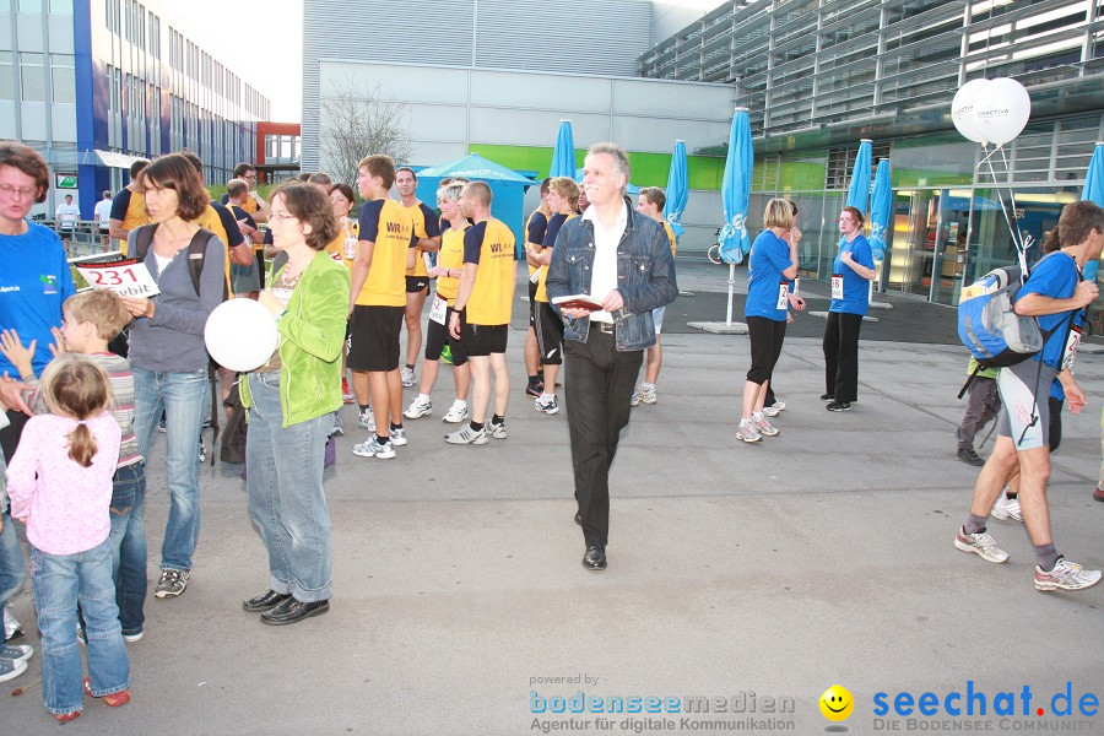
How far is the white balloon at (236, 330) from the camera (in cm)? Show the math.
Edge pixels: (203, 335), (279, 335)
Physical size ≈ 28.5 cm
Apparent size = 279 - 203 = 76 px
Focal length ≈ 900 px
Depth = focal length × physical size / apparent size = 900 × 28.5 / 76 = 337.5 cm
